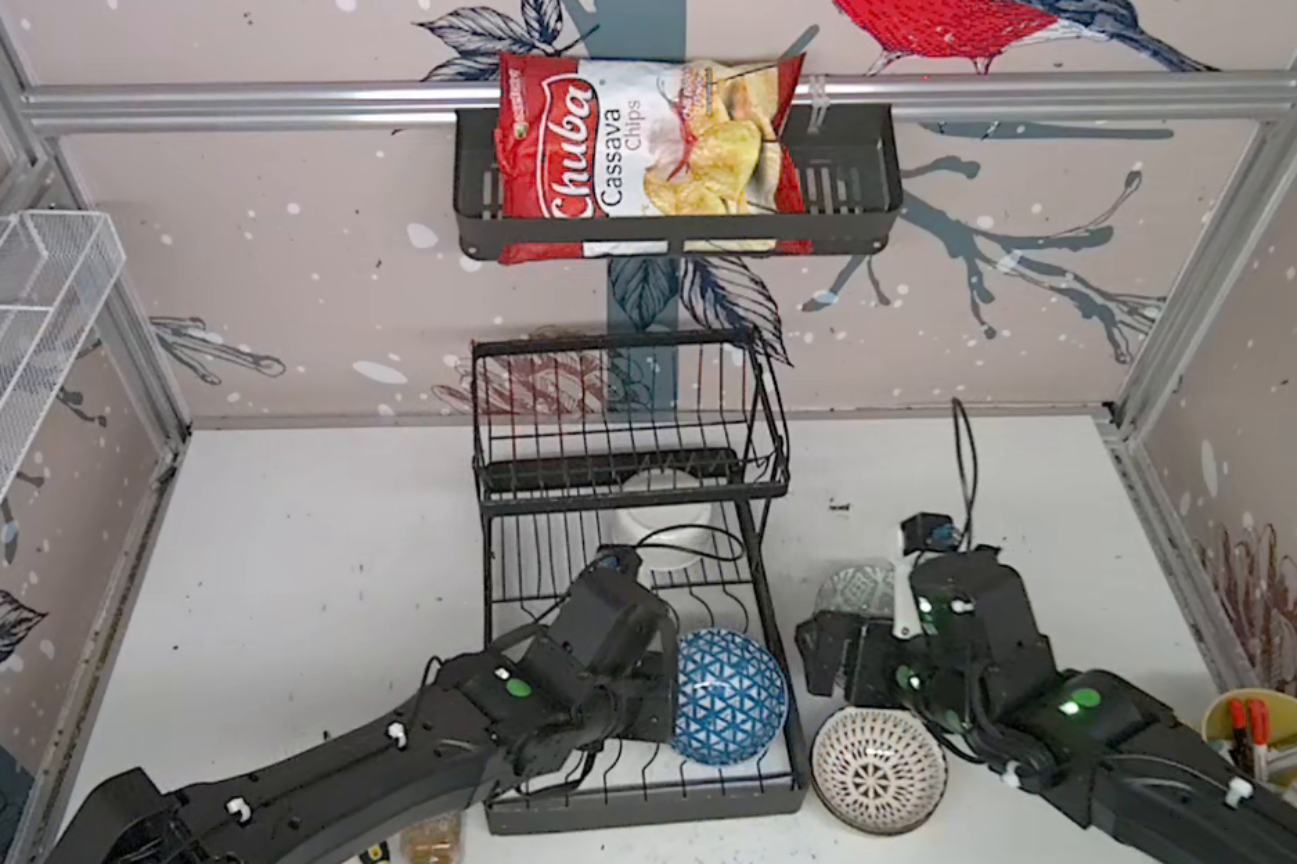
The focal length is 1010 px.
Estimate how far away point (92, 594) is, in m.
1.12
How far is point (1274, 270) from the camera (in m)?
1.03
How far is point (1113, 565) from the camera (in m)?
1.10
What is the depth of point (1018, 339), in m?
1.20
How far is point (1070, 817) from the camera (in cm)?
58.2
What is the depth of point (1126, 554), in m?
1.11
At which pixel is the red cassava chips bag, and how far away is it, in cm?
(576, 137), 88.8 cm
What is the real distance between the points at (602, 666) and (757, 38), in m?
0.62
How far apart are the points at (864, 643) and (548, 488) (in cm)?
48.3
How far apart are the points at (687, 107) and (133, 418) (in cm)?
76.2
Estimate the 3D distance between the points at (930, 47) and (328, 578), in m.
0.80
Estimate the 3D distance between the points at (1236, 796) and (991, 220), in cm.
73.2
